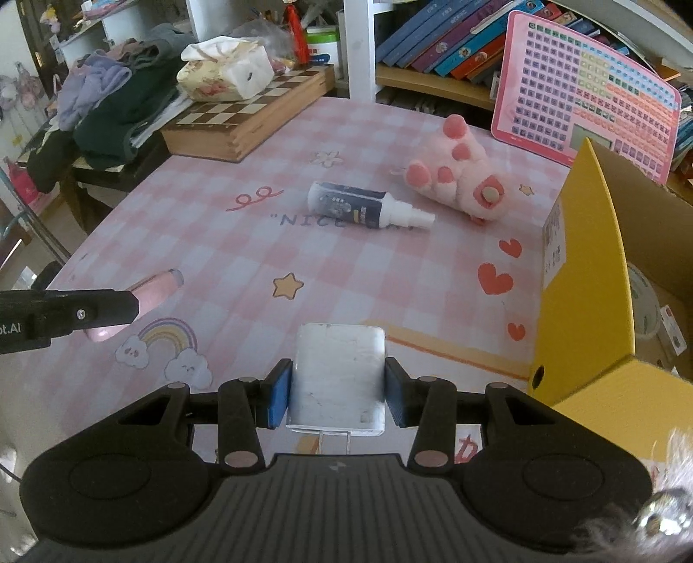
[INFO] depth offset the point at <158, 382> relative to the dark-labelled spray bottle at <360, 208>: -56 mm.
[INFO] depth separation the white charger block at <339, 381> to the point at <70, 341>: 118 mm.
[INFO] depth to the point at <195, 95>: 389 mm.
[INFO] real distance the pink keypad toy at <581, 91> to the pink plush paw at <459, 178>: 300 mm.
